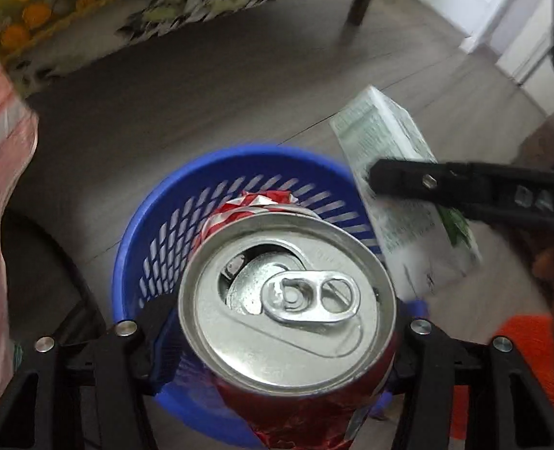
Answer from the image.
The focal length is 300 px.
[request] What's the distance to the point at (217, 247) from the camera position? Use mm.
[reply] About 81 millimeters
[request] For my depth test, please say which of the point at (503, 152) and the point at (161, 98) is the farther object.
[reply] The point at (503, 152)
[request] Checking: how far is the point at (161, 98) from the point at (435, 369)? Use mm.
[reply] About 671 millimeters
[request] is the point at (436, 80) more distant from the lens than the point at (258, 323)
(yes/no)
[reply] Yes
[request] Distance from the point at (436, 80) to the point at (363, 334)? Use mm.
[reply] About 1104 millimeters
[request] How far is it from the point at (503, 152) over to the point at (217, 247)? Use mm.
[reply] About 1105 millimeters
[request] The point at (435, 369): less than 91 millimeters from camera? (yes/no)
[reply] Yes
